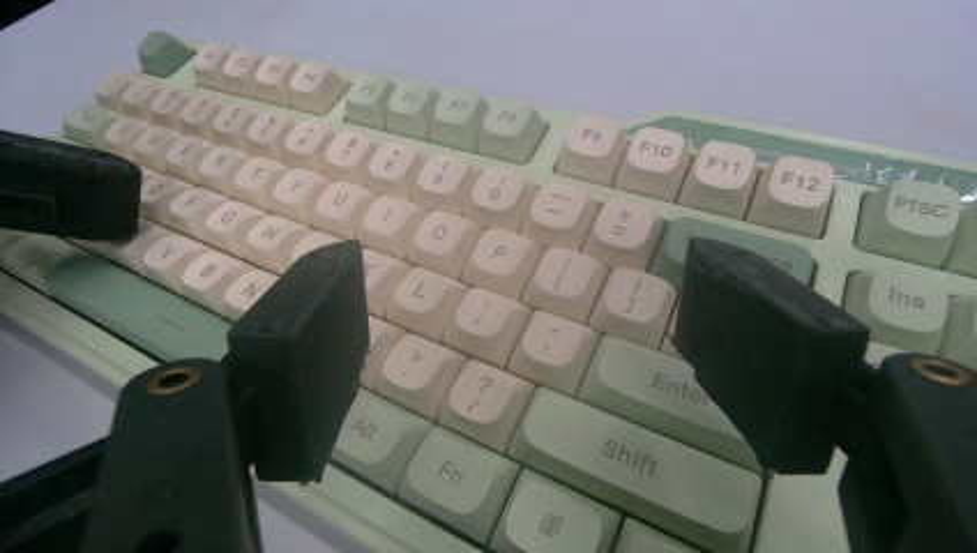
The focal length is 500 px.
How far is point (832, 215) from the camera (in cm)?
13.2
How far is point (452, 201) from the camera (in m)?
0.150
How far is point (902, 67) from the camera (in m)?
0.207
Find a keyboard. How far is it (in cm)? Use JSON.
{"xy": [538, 438], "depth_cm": 10.8}
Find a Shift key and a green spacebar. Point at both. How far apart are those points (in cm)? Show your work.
Shift key: pixel (653, 478), depth: about 10.1 cm
Green spacebar: pixel (144, 314), depth: about 14.5 cm
Difference in the image plane: about 13.7 cm
Depth difference = 14.5 - 10.1 = 4.4 cm
Distance = sqrt(difference in the image plane^2 + depth difference^2) = sqrt(13.7^2 + 4.4^2) = 14.4 cm
